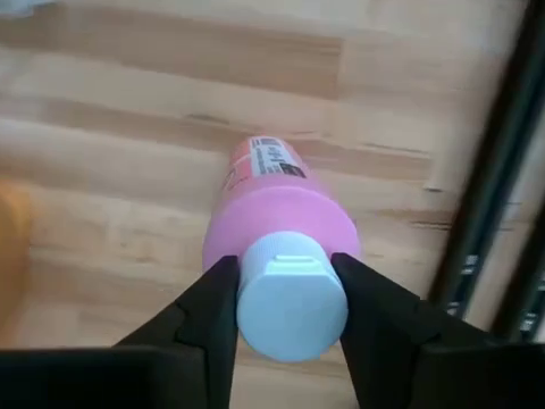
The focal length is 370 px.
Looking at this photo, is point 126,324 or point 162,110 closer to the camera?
point 162,110

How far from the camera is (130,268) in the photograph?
0.870ft

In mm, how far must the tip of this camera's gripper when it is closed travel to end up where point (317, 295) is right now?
24

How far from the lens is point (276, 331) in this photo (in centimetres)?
8.8

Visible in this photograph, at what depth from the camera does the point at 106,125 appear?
0.767 ft

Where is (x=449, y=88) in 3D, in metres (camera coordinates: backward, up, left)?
(-0.233, 0.072, -0.110)

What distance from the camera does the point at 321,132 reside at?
23.9 cm

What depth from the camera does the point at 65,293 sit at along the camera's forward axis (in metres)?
0.27

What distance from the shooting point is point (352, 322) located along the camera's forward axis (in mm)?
86

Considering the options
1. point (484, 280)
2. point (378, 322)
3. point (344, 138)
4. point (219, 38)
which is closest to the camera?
point (378, 322)

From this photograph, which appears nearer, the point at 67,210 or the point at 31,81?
the point at 31,81

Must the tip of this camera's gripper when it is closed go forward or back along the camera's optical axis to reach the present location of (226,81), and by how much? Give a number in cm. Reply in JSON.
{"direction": "forward", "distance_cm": 11.9}

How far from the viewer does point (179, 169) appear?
24.4 centimetres

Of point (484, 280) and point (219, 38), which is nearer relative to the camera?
point (219, 38)

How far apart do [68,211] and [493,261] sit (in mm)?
301

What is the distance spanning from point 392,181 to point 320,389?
0.18 m

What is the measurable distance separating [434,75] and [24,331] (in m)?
0.35

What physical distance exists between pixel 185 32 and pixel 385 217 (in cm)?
17.7

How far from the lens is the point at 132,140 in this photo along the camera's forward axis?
0.24m

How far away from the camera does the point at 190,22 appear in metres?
0.22

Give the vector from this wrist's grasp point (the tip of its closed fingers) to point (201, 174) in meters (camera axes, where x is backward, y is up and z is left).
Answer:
(-0.136, 0.039, 0.053)

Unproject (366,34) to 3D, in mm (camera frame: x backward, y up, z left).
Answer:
(-223, 102, -56)

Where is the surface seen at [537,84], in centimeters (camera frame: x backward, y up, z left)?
(-21.7, 6.9, -15.2)

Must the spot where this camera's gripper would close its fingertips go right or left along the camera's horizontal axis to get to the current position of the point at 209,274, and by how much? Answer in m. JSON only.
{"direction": "left", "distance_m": 0.021}

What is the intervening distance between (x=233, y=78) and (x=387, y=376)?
0.651ft

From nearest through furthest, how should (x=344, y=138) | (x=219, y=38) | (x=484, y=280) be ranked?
(x=219, y=38) < (x=344, y=138) < (x=484, y=280)

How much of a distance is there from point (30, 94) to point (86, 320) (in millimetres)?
169
